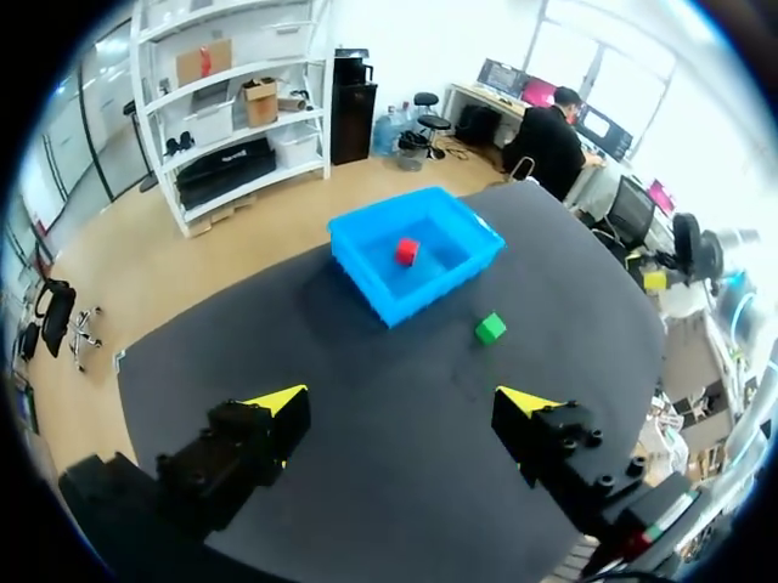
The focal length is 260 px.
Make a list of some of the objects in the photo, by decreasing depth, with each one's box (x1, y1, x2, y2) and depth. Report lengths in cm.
- black stool: [413, 92, 452, 160], 186.4 cm
- white metal shelf: [184, 158, 325, 223], 145.4 cm
- white storage box: [267, 123, 320, 169], 135.3 cm
- black case: [176, 137, 276, 210], 114.6 cm
- blue plastic bin: [328, 187, 504, 328], 45.5 cm
- red cube: [395, 238, 419, 266], 38.7 cm
- green cube: [475, 312, 507, 345], 33.8 cm

